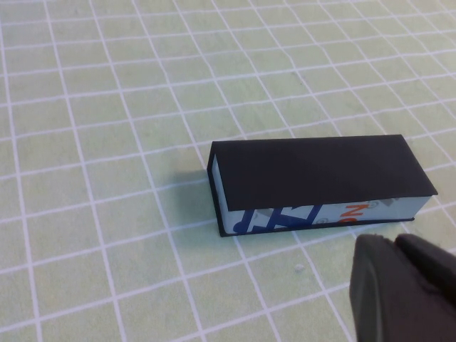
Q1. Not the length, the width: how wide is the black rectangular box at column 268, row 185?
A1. My estimate is 2.9 in.

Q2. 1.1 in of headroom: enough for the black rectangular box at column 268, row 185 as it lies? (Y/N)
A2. N

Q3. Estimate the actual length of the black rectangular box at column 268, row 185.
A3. I'd put the black rectangular box at column 268, row 185 at 6.8 in.

